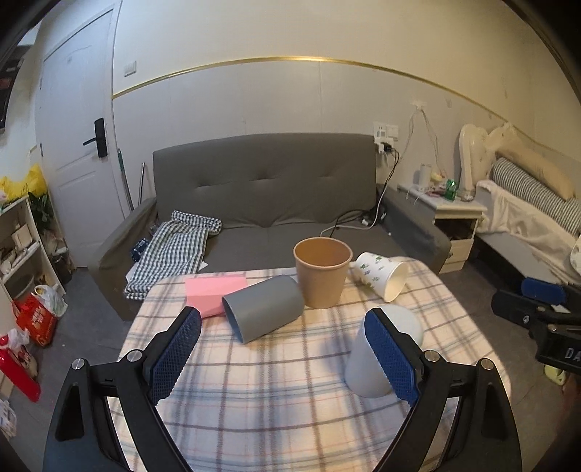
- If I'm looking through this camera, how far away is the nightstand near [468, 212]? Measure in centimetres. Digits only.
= 91.2
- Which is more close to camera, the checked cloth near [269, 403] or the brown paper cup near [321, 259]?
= checked cloth
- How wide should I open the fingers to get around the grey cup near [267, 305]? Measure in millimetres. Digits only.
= 68
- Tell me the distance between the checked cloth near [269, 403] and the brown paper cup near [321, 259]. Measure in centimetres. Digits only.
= 24.7
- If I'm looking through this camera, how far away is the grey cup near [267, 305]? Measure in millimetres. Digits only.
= 282
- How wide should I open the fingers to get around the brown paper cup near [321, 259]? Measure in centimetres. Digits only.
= 7.7
